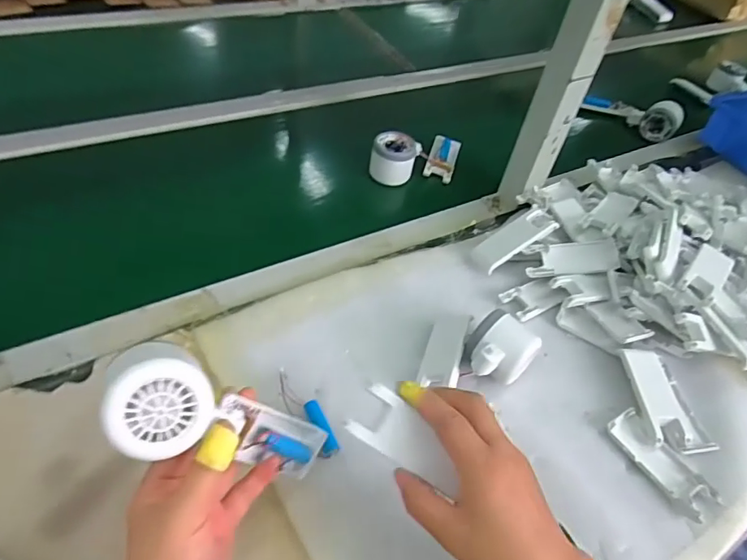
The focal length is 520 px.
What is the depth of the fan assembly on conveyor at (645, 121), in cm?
92.3
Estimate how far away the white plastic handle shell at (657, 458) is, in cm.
47.8
